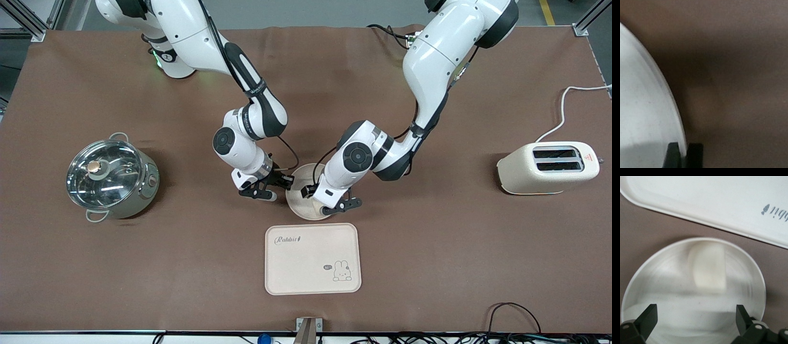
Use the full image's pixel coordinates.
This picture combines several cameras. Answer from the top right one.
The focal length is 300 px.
estimated depth of the spot at <672, 10>	15.7 centimetres.
the spot at <779, 70> camera range	14.4 centimetres.
the spot at <665, 55> or the spot at <759, 41> in front	The spot at <759, 41>.
distance from camera to the spot at <754, 103>	15.4 centimetres.
